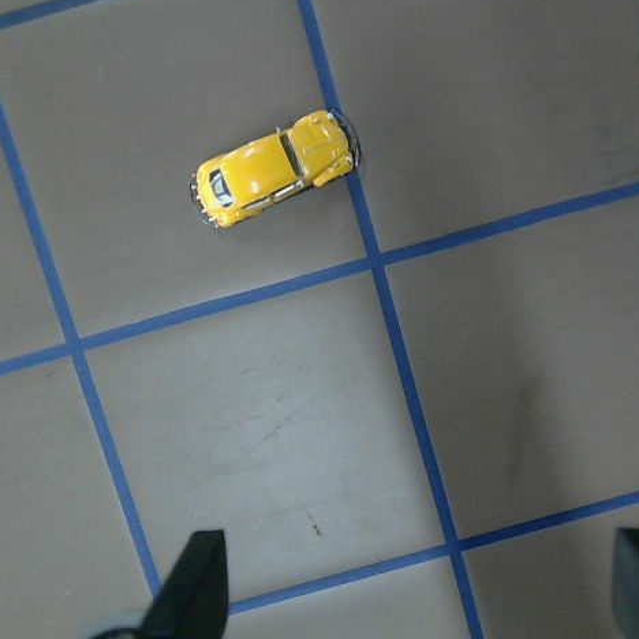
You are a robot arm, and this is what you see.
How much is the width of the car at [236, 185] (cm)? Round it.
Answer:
4 centimeters
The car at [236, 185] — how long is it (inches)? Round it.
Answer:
5 inches
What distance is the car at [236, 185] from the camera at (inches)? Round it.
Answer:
17 inches
